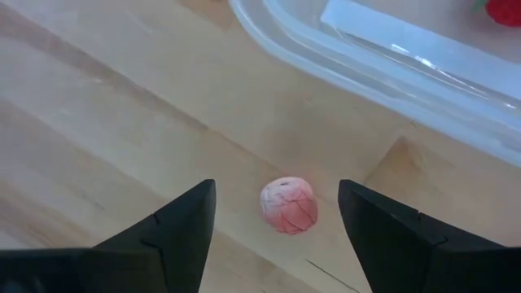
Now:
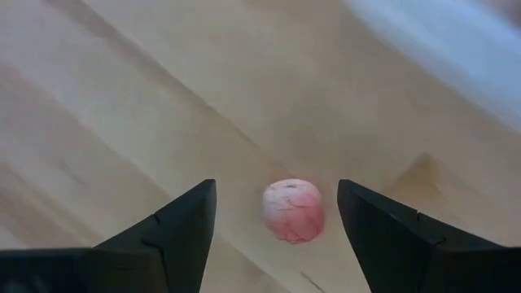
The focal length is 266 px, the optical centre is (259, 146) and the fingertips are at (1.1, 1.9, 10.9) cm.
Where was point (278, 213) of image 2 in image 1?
[274, 209]
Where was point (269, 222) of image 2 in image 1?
[267, 218]
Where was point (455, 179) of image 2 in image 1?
[431, 156]
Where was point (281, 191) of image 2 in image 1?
[275, 189]
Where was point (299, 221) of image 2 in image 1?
[294, 213]
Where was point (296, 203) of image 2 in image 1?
[289, 198]
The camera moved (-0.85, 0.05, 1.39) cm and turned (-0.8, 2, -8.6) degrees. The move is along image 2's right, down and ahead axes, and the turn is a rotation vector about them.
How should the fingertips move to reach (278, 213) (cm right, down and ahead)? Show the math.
In image 1: (274, 209)
Lens distortion: small
Without the rotation = (274, 209) rotated by (0.8, -2, 8.6) degrees = (255, 206)
Shift in x = 255 - 278 = -23 px
Pixels from centre = 255 - 259 = -4 px
Depth = (focal length * move right - pixels from centre * move ahead) / shift = (266 * (-0.85) - (-4) * 1.39) / (-23) = (-226.1 - (-5.56)) / (-23) = -220.54 / (-23) = 9.6 cm
Right of the camera = (x - centre x) * depth / focal length = (278 - 259) * 9.6 / 266 = 0.7 cm
Down from the camera = (y - centre y) * depth / focal length = (213 - 146) * 9.6 / 266 = 2.4 cm
From the fingertips = (right, down, depth) - fingertips = (0.7, 2.4, 9.6) - (1.1, 1.9, 10.9) = (-0.4, 0.5, -1.3) cm
Would the fingertips close on that exact spot? yes
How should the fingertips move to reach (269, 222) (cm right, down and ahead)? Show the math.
In image 1: (267, 218)
Lens distortion: small
Without the rotation = (267, 218) rotated by (0.8, -2, 8.6) degrees = (247, 214)
Shift in x = 247 - 269 = -22 px
Pixels from centre = 247 - 259 = -12 px
Depth = (focal length * move right - pixels from centre * move ahead) / shift = (266 * (-0.85) - (-12) * 1.39) / (-22) = (-226.1 - (-16.68)) / (-22) = -209.42 / (-22) = 9.5 cm
Right of the camera = (x - centre x) * depth / focal length = (269 - 259) * 9.5 / 266 = 0.4 cm
Down from the camera = (y - centre y) * depth / focal length = (222 - 146) * 9.5 / 266 = 2.7 cm
From the fingertips = (right, down, depth) - fingertips = (0.4, 2.7, 9.5) - (1.1, 1.9, 10.9) = (-0.7, 0.8, -1.4) cm
Would the fingertips close on that exact spot? yes
